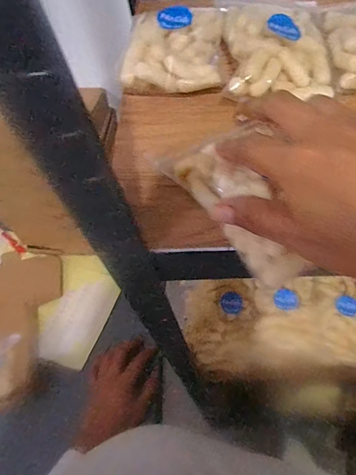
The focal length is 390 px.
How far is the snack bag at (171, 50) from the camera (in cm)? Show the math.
Endpoints: (119, 76), (222, 76)
Actual span ≈ 8.4 cm
Apparent span = 222 - 119 = 103 px
Distance = focal length · actual span / apparent span = 390 · 8.4 / 103 = 31.8 cm
